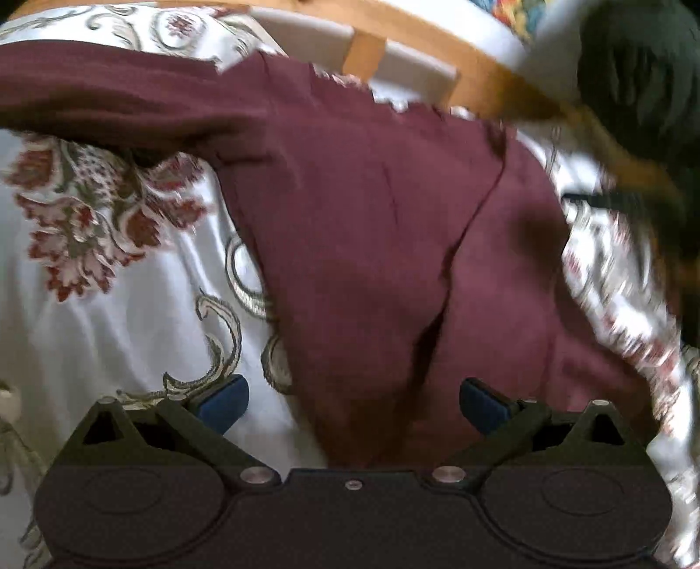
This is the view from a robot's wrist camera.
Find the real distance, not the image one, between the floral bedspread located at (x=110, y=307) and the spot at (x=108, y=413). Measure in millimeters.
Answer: 80 millimeters
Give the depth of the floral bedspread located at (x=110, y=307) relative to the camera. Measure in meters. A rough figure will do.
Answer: 0.13 meters
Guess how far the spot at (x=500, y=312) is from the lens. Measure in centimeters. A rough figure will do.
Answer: 22 centimeters
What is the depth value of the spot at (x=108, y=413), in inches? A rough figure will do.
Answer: 3 inches
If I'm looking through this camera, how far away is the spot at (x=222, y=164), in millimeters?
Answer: 208 millimeters
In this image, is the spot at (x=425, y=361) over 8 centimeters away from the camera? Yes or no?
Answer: yes
